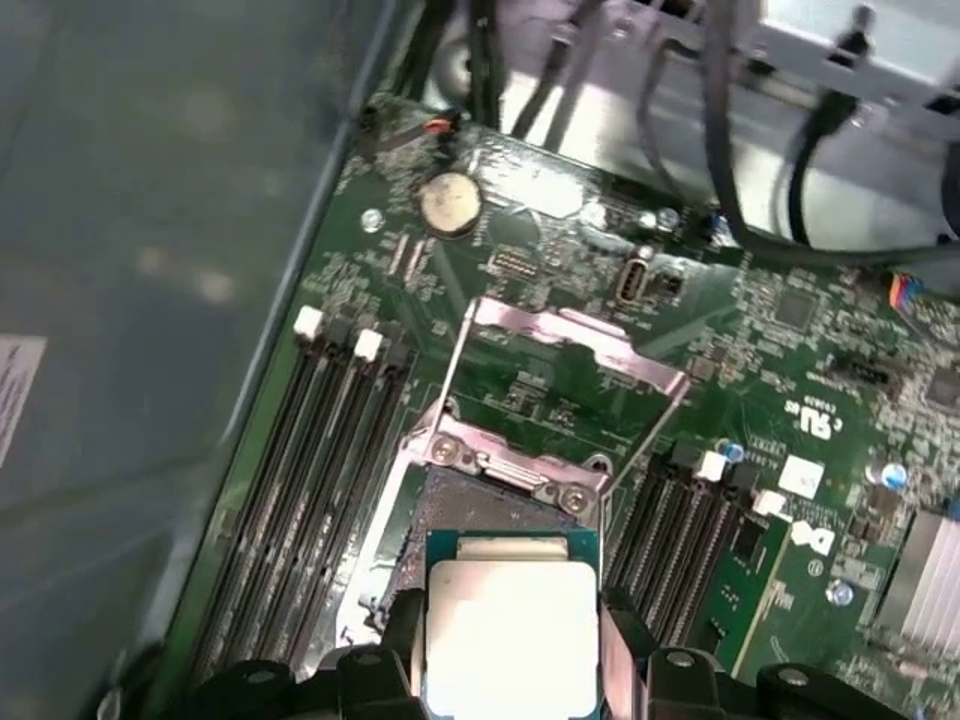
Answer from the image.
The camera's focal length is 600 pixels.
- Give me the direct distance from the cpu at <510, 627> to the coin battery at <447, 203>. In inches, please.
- 5.2 in
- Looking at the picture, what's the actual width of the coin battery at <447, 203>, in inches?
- 0.8 in
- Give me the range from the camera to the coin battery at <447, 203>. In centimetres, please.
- 20.1 cm
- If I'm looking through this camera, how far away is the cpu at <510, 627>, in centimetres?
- 14.9 cm
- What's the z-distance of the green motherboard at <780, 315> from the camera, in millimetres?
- 205 mm
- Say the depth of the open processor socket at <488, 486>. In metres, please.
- 0.201 m
